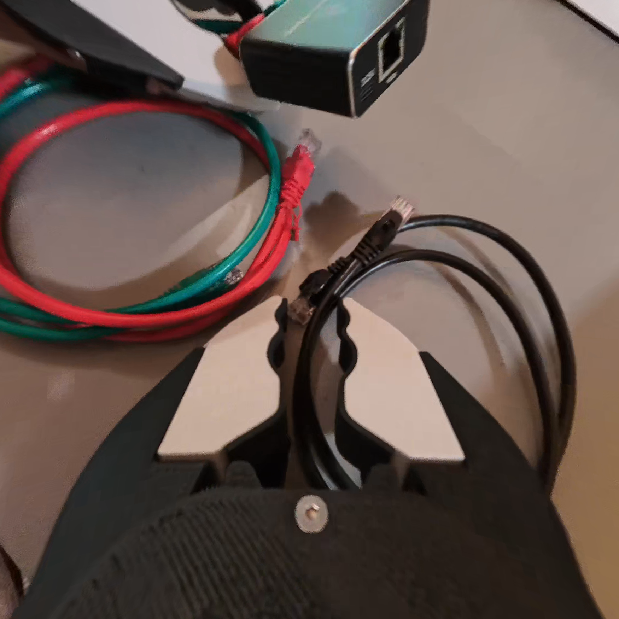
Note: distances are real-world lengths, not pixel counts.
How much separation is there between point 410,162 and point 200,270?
0.466 ft

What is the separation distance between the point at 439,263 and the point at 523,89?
0.15m

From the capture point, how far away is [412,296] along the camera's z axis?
0.515 ft

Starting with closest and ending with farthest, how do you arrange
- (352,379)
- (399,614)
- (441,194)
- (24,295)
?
(399,614)
(352,379)
(24,295)
(441,194)

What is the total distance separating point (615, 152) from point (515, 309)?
149 mm

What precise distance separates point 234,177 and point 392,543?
177mm

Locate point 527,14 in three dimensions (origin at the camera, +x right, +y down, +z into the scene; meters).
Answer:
(0.166, -0.224, 0.221)

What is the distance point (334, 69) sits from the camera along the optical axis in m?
0.10

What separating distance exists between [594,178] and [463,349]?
0.502 feet

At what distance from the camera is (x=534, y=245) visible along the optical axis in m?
0.17

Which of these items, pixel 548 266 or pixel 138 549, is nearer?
pixel 138 549

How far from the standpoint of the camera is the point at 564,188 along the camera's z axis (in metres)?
0.18

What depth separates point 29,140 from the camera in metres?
0.16

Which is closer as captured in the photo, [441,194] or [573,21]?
[441,194]

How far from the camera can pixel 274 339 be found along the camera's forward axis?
0.10m

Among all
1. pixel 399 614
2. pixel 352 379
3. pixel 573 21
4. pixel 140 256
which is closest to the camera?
pixel 399 614

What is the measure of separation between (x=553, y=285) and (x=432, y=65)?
169mm

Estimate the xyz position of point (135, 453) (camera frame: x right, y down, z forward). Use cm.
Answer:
(-3.9, 3.2, 6.3)

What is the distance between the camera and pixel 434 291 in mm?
159

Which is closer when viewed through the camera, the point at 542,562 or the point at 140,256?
the point at 542,562

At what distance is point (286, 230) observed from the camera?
5.88 inches

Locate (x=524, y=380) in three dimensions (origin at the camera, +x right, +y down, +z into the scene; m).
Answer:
(0.114, 0.038, 0.149)

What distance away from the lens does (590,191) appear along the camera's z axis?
0.18 meters
